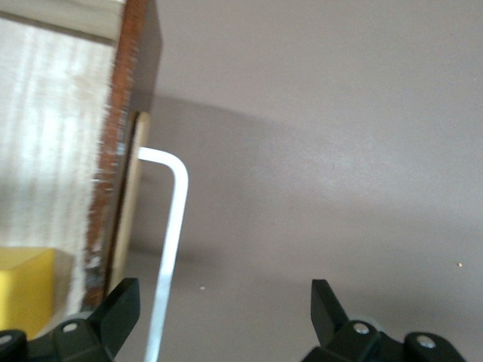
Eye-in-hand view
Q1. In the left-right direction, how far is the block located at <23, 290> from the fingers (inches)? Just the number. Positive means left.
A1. 4.5

